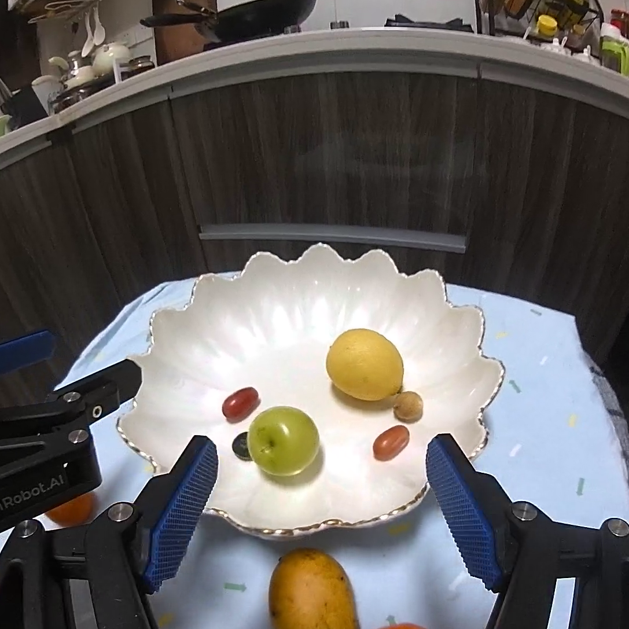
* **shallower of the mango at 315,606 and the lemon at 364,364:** The mango.
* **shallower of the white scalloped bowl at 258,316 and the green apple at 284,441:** The green apple.
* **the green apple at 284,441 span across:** 4.7 centimetres.
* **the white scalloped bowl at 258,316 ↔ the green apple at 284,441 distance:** 16.8 centimetres.
